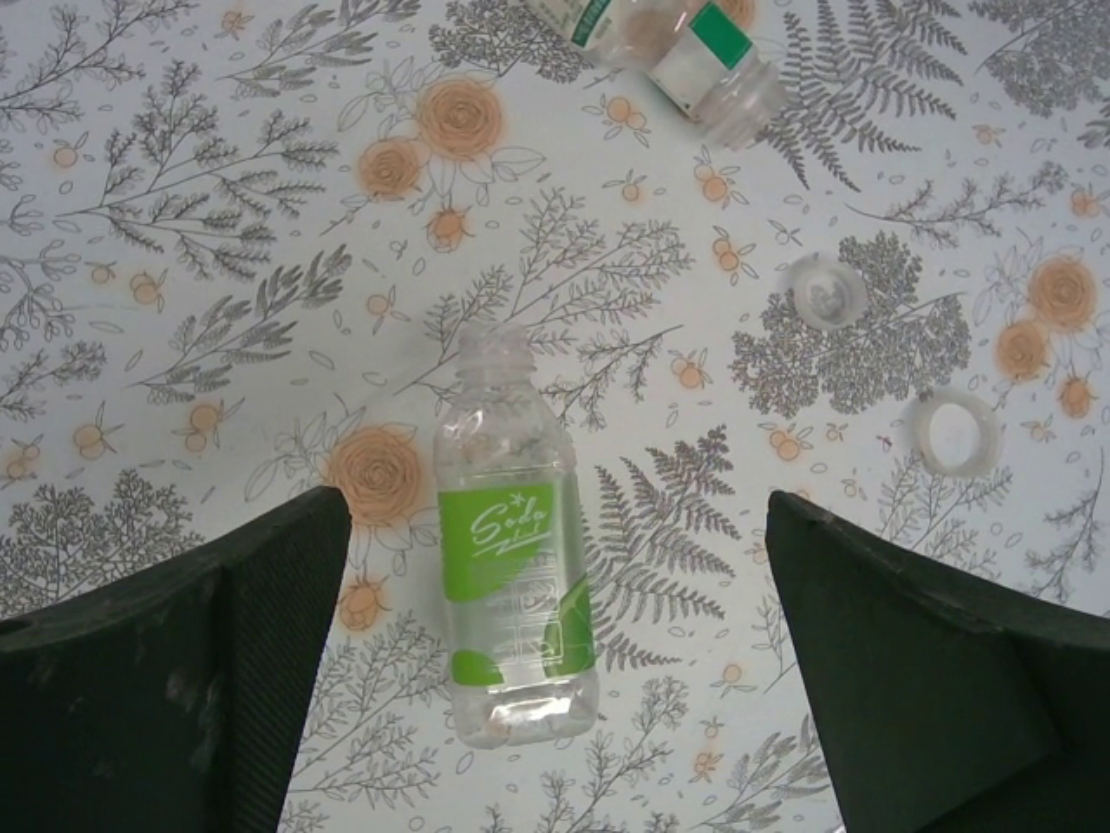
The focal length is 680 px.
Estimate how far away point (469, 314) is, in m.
0.314
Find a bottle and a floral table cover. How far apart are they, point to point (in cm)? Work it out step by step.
Bottle: pixel (510, 516), depth ≈ 25.1 cm
Floral table cover: pixel (267, 200), depth ≈ 30.6 cm
Gap in the image plane ≈ 17.6 cm
Depth gap = 30.6 - 25.1 = 5.5 cm
Straight-line distance = √(gap in the image plane² + depth gap²) = √(17.6² + 5.5²) = 18.4 cm
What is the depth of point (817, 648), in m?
0.115
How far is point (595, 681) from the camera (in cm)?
25.8
